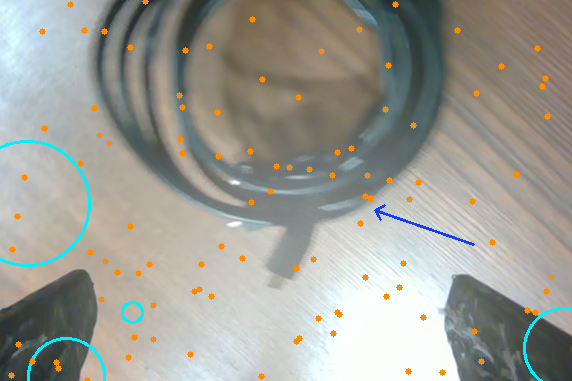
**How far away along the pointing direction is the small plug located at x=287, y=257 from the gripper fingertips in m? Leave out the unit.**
0.068

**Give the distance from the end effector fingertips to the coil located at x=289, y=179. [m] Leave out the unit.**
0.090

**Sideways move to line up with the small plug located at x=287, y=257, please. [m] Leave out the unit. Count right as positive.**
+0.006

